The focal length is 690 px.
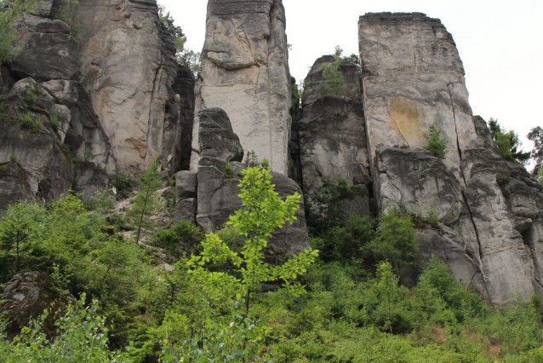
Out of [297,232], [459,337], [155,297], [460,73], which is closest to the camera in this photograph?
[155,297]

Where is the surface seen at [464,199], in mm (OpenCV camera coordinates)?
(9429, 903, 33373)

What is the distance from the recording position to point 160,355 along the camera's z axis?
1094cm

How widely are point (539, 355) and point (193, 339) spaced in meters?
14.2

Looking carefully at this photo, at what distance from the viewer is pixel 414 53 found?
40.0 m

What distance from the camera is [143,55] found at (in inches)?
1563

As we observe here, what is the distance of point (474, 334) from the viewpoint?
2272 centimetres

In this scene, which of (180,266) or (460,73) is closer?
(180,266)

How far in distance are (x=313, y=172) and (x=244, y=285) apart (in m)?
26.0

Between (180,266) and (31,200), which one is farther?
(31,200)

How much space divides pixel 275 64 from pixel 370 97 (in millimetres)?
5653

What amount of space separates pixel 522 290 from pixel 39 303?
21870 mm

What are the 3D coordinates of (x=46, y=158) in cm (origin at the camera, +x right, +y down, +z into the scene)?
(-949, -101, 2995)

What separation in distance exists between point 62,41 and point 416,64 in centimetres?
1948

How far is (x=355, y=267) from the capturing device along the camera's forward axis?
2877 centimetres

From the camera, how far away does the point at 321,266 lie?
28.4 m

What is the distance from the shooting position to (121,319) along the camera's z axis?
53.5 feet

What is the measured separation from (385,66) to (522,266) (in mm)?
14440

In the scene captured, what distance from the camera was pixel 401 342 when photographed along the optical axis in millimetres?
19722

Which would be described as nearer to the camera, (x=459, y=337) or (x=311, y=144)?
(x=459, y=337)

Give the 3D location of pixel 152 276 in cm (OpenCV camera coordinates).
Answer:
(-315, 252, 1882)

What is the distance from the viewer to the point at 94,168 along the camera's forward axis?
33073 millimetres

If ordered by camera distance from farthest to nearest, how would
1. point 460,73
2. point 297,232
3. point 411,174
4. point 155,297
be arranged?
point 460,73 > point 411,174 > point 297,232 > point 155,297
